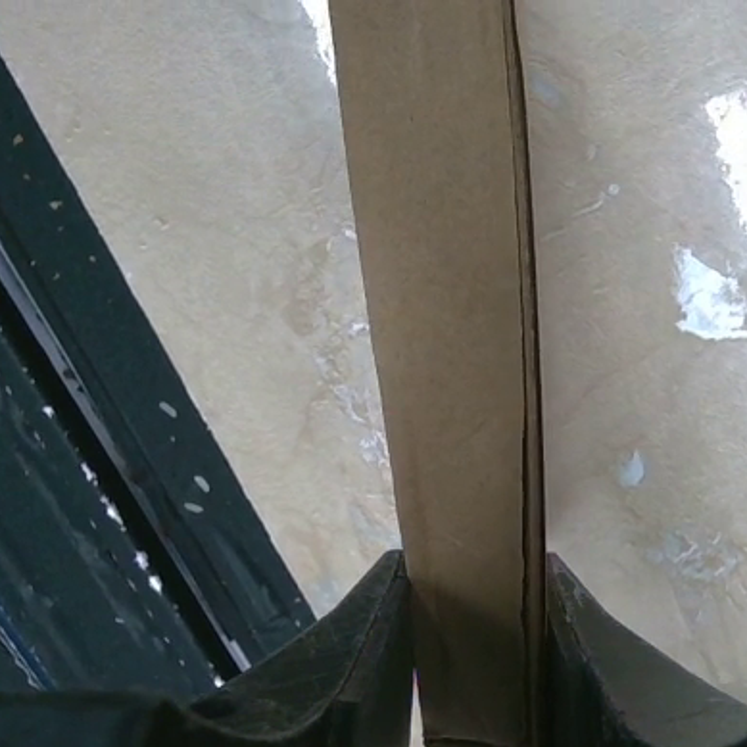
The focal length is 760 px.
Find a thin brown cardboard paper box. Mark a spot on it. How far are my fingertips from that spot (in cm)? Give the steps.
Where the fingertips would meet: at (474, 563), depth ≈ 14.9 cm
Thin brown cardboard paper box: at (431, 81), depth ≈ 10.1 cm
Ahead = object depth − fingertip depth = 10.1 − 14.9 = -4.8 cm
Right of the fingertips ≈ -0.5 cm
Down from the fingertips ≈ -7.0 cm
Total distance = √(ahead² + right² + down²) = √((-4.8)² + (-0.5)² + (-7.0)²) = 8.5 cm
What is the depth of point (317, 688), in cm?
8.0
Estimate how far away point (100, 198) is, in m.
0.20
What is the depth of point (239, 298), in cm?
20.2
